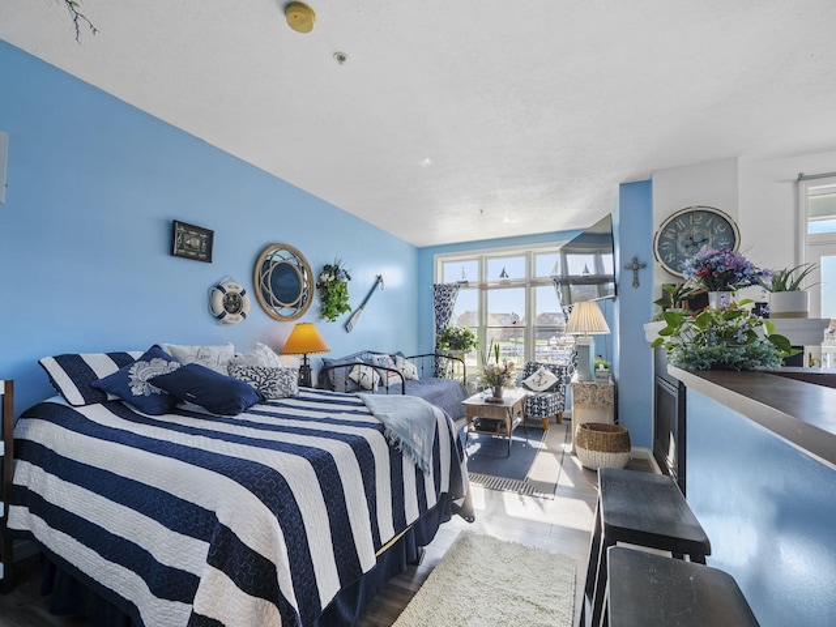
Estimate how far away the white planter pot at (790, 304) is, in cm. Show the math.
Edge pixels: (768, 304), (808, 304)
Physical span: about 17.5 cm
Span in pixels = 808 - 768 = 40 px
Focal length: about 370 px
Distance = focal length * physical span / span in pixels = 370 * 17.5 / 40 = 161.9 cm
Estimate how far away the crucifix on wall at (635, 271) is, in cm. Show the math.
Edge pixels: (642, 261), (633, 288)
Physical span: about 26.6 cm
Span in pixels = sqrt((642 - 633)^2 + (288 - 261)^2) = 28 px
Distance = focal length * physical span / span in pixels = 370 * 26.6 / 28 = 351.5 cm
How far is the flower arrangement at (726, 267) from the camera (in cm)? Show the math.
Edge pixels: (683, 273), (770, 270)
Physical span: about 35.2 cm
Span in pixels = sqrt((770 - 683)^2 + (273 - 270)^2) = 87 px
Distance = focal length * physical span / span in pixels = 370 * 35.2 / 87 = 149.7 cm
